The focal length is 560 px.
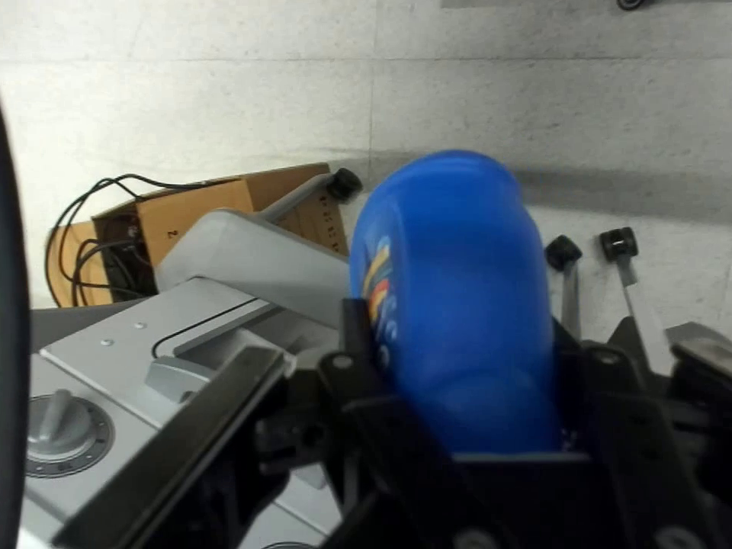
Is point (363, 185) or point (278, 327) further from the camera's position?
point (363, 185)

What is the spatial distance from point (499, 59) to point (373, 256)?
0.91 m

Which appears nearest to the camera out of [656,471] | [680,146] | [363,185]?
[656,471]

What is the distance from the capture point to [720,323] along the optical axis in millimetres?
942

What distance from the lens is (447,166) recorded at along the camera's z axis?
16.6cm

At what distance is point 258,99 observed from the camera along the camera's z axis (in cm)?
114.2

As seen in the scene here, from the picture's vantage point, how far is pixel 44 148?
1.37 metres

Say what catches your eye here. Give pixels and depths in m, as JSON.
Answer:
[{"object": "floor", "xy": [238, 98], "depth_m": 1.157}]

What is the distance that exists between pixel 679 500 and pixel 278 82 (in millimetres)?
1139

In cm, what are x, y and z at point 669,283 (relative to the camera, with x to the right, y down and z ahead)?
(50.4, 1.5, 95.5)

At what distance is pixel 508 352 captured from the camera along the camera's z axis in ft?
0.43

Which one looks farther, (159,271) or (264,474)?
(159,271)

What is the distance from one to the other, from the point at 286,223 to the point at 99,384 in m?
0.60

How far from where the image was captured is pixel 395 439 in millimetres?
93

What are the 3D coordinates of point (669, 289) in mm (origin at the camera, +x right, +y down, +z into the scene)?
(505, 25, 957)

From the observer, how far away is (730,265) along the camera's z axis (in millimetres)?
918

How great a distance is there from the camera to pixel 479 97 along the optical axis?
98.9 cm

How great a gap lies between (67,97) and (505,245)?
1443 mm
